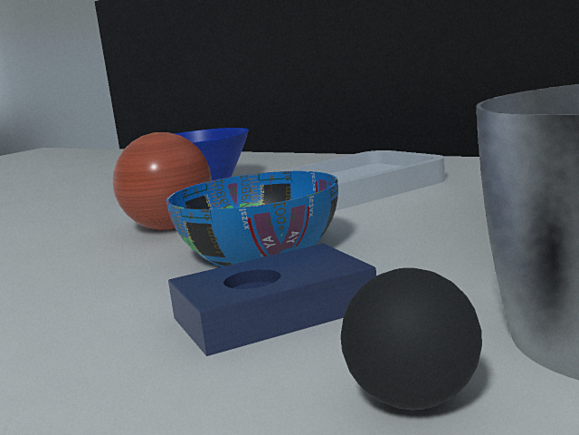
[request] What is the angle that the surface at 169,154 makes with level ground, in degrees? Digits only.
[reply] 51
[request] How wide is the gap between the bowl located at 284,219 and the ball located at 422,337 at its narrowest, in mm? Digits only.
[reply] 126
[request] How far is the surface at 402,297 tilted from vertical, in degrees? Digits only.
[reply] 54
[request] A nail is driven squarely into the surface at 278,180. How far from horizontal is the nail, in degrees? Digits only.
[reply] 5
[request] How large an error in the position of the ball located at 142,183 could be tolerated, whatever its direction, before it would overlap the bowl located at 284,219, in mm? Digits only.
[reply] 28
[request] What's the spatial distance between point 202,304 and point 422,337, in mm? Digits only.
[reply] 107
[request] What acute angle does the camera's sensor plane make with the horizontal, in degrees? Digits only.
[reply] 77
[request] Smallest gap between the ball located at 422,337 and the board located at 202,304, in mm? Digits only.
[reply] 54
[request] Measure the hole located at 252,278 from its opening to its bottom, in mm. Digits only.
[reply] 6
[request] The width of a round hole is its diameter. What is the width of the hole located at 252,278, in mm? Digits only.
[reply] 25
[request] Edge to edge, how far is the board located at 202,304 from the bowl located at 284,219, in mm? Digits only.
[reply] 23
